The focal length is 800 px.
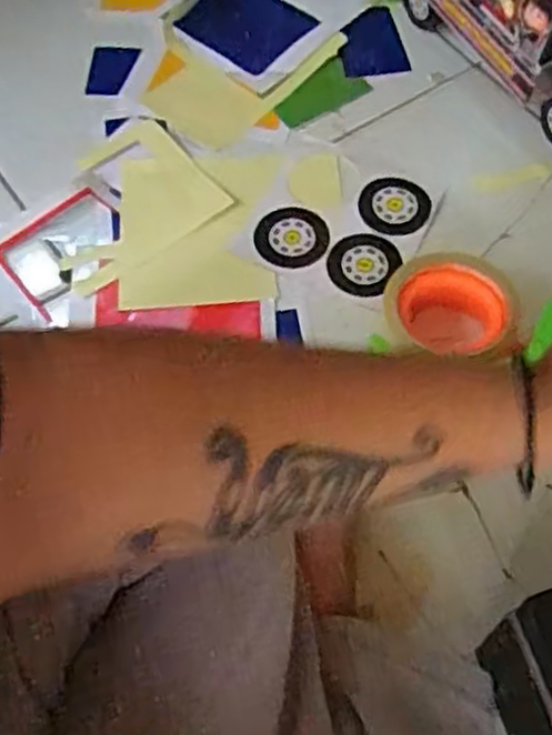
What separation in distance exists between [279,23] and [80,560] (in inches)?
23.69

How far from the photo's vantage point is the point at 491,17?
62.6 cm

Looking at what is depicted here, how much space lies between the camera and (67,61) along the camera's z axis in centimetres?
72.4

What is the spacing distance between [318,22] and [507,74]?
7.57 inches

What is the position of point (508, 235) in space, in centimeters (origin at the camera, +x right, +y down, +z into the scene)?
(18.6, -10.6, 62.3)

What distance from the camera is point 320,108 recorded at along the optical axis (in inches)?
27.44

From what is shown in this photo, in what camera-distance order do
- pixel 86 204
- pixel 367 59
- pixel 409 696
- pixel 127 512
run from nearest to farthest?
pixel 127 512 < pixel 409 696 < pixel 86 204 < pixel 367 59

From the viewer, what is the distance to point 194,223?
0.642m

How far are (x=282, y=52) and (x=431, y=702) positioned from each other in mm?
556

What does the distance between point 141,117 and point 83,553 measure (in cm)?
51.3

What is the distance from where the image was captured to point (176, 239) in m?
0.638

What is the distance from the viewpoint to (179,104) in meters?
0.706

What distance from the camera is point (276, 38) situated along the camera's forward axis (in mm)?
728

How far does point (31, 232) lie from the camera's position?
0.650 meters

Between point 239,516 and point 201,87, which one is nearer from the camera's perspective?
point 239,516

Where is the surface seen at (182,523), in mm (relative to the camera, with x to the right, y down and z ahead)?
(-29, 51, 266)

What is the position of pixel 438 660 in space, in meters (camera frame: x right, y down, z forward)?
(0.090, 0.161, 0.432)

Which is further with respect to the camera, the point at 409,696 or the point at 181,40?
the point at 181,40

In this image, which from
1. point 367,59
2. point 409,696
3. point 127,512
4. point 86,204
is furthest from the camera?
point 367,59

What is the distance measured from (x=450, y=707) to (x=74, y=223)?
1.461 ft

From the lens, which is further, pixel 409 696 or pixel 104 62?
pixel 104 62

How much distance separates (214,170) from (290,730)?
0.445 metres

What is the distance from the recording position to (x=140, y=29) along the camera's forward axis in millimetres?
738
